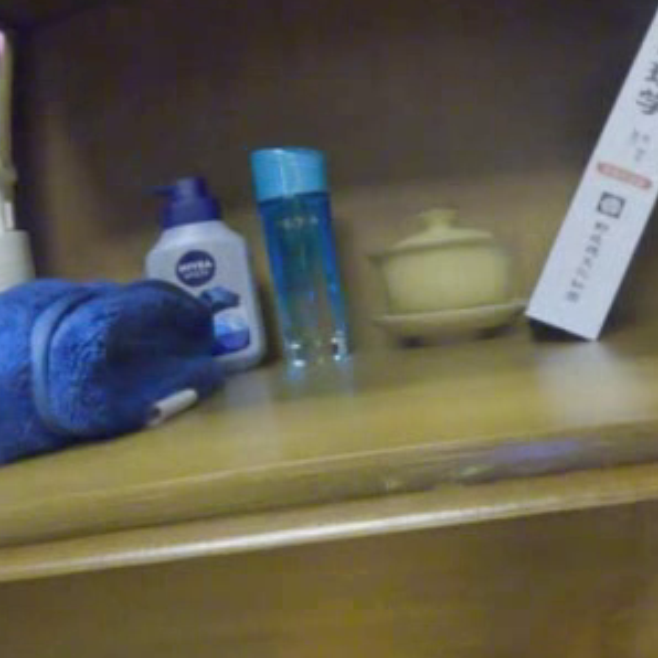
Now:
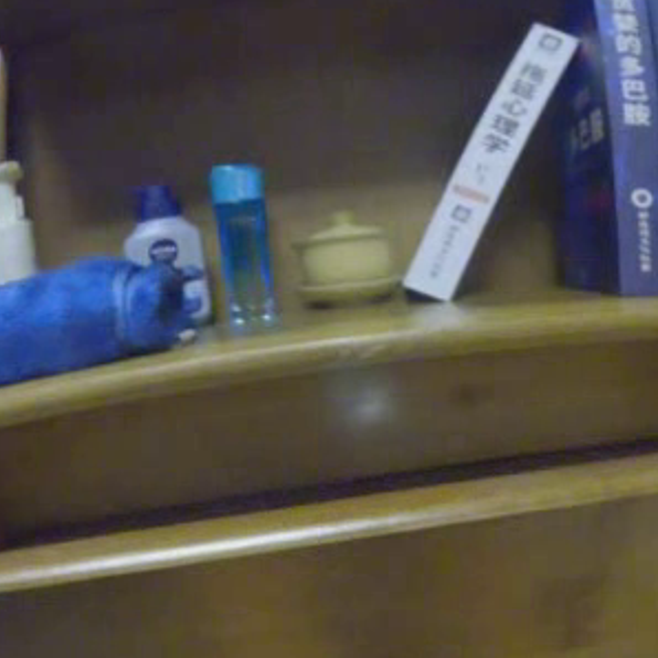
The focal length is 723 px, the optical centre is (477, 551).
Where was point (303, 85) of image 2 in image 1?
[383, 51]
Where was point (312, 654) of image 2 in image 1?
moved
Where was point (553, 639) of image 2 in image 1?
moved
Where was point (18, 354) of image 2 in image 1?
out of view
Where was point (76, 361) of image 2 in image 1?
out of view
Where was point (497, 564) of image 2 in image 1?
moved
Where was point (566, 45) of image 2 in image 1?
out of view
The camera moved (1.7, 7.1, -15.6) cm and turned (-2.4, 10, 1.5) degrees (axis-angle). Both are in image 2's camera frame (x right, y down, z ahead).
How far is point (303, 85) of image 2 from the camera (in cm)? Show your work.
In image 1: (383, 51)
Lens distortion: too large to triangulate
Depth: about 48.8 cm
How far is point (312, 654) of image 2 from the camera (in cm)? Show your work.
In image 1: it moved, so can't triangulate
Depth: about 13.5 cm
